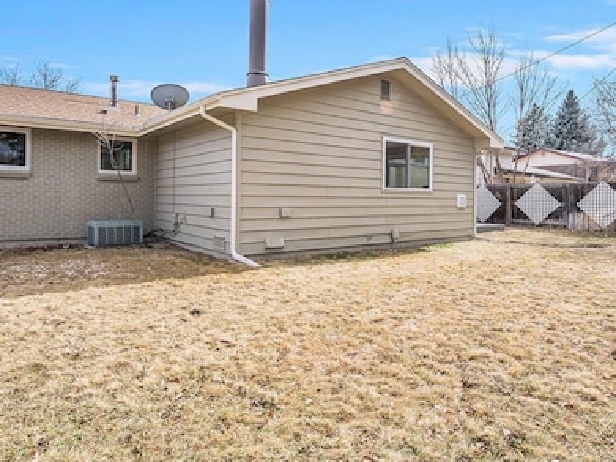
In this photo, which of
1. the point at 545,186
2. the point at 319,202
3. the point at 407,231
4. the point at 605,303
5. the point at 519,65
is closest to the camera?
the point at 605,303

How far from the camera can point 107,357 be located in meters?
3.21

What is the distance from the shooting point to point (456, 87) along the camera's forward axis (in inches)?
830

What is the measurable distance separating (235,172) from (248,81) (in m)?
2.32

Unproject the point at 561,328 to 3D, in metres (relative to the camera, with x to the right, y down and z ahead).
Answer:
(2.11, 0.80, 3.91)

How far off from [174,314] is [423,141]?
691 centimetres

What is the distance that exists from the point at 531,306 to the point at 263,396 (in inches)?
123

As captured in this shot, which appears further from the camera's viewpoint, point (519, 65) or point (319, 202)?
point (519, 65)

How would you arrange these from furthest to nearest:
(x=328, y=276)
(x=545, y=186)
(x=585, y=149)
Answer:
1. (x=585, y=149)
2. (x=545, y=186)
3. (x=328, y=276)

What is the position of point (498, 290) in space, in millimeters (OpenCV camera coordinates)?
(2166, 662, 5297)

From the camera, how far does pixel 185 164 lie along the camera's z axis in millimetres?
8487

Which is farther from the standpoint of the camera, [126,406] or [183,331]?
[183,331]

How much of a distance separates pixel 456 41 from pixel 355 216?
15.8 m

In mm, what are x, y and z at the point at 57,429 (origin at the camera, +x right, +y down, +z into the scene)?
(-1245, 976, 2326)

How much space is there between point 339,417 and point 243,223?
15.8 feet

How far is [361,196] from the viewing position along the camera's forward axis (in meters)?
8.46

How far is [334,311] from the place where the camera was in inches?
172

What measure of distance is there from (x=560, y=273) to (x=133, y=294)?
554cm

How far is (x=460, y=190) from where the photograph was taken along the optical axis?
10.5 metres

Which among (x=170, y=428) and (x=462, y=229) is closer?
(x=170, y=428)

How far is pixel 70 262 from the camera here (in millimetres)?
6845

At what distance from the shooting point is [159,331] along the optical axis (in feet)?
12.3

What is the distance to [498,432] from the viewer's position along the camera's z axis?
2358mm
